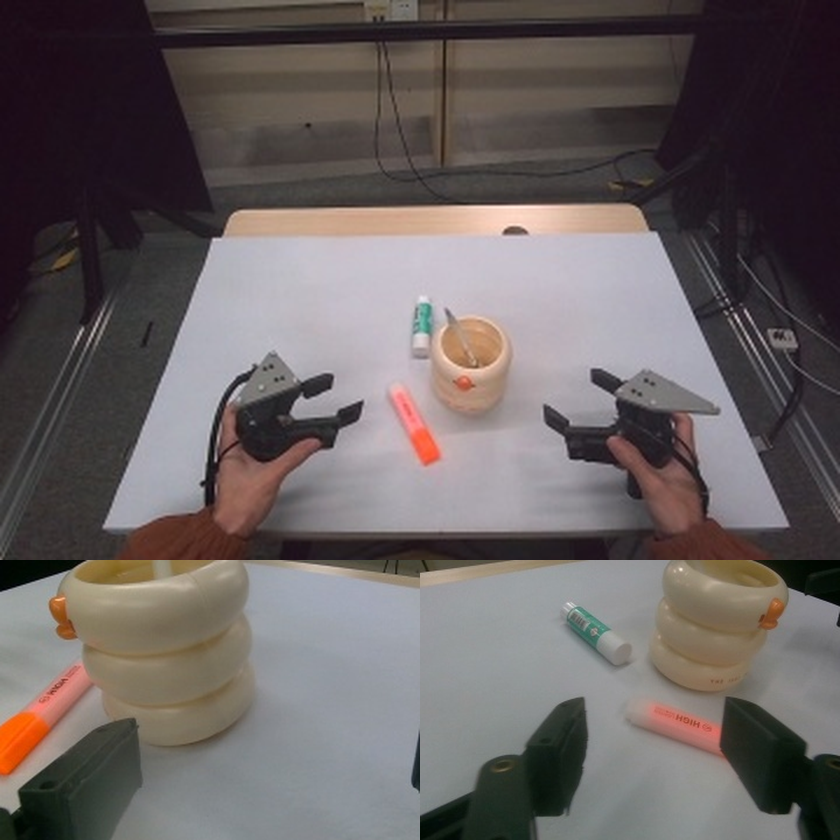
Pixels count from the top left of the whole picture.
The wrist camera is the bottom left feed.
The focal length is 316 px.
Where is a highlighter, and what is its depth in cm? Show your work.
Location: (32, 719)
Opposite edges: (22, 710), (46, 734)
Size in the image = sqrt((46 - 22)^2 + (734 - 710)^2) = 34 px
Real size ≈ 2.2 cm
Distance = focal length * real size / size in the image = 316 * 2.2 / 34 = 20.4 cm
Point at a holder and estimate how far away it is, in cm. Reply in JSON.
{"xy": [163, 639], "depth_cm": 14.5}
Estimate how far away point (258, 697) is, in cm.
23.0
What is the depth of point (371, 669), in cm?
24.6
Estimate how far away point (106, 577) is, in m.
0.19
